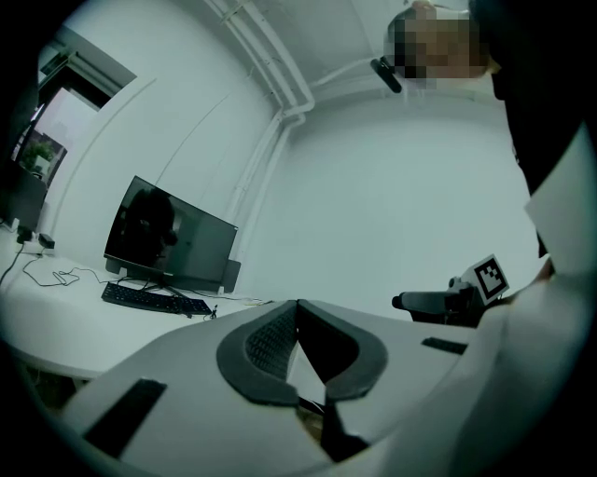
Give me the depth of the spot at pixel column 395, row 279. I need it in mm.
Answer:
777 millimetres
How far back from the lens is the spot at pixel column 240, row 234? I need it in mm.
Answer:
1149 millimetres
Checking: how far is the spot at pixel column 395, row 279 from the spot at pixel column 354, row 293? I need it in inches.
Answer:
11.1 inches
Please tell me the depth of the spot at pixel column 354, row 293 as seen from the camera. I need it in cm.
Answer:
86.8 centimetres
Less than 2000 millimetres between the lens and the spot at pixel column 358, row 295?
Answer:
yes
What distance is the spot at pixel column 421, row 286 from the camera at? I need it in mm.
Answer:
687 millimetres
